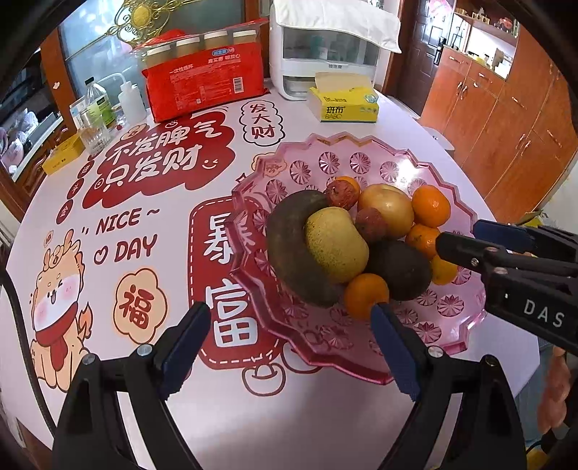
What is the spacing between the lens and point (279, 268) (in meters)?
0.17

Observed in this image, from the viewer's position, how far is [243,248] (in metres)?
0.17

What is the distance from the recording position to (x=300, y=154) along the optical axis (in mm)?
245

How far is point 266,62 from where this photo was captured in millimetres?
459

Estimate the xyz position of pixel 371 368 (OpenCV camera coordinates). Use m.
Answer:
(0.054, 0.080, 0.121)

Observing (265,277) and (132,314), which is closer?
(265,277)

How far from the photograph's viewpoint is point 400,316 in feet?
0.60

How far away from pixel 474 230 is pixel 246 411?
253 millimetres

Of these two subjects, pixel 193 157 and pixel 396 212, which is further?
pixel 193 157

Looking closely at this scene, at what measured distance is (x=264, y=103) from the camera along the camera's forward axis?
1.465 feet

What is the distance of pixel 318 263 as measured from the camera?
176 millimetres

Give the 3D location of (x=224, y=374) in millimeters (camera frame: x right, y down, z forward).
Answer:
(-58, 120, 176)

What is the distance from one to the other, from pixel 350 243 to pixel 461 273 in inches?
5.41

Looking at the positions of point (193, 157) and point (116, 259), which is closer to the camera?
point (116, 259)

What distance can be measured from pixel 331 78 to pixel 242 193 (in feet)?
1.21

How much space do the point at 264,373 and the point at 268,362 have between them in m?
0.01

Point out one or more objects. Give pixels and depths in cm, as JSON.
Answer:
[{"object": "pink tray", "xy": [383, 166], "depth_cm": 26.1}]

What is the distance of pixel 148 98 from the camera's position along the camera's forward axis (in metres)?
0.35
